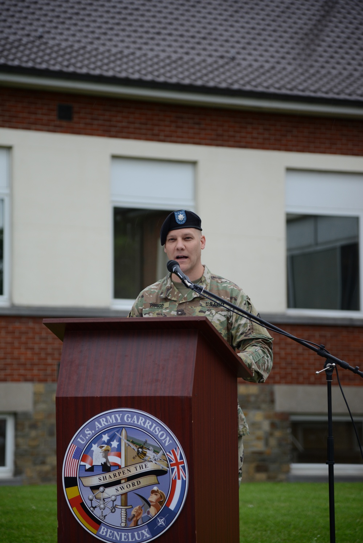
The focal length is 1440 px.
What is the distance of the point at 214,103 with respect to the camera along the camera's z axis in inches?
818

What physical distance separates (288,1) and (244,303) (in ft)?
58.4

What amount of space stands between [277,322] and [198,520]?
1503cm

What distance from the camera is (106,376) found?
6.01 metres

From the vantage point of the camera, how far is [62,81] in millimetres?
19511

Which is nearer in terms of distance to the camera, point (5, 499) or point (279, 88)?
point (5, 499)

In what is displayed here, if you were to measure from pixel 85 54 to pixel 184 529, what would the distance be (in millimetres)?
15517

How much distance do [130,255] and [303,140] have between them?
334 centimetres

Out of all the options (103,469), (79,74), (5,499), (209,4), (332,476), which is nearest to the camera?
(103,469)

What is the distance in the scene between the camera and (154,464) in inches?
225

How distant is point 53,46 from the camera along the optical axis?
20.6 metres

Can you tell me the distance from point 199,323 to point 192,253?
2169mm

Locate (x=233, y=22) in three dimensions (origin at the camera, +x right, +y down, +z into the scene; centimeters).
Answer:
(86, -410, 2360)

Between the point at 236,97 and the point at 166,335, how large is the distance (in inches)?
587

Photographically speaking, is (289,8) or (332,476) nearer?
(332,476)

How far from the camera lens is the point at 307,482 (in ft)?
64.7

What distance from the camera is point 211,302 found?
8.13 metres

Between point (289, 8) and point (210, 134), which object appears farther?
point (289, 8)

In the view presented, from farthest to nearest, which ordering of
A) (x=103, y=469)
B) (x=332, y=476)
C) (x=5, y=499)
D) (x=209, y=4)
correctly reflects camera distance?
1. (x=209, y=4)
2. (x=5, y=499)
3. (x=332, y=476)
4. (x=103, y=469)

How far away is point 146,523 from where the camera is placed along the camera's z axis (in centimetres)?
567

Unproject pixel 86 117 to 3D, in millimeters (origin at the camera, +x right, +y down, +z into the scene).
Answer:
(-1327, -2148, 20062)

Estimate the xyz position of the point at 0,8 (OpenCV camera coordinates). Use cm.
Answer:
(-270, -395, 2149)

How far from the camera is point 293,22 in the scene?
955 inches
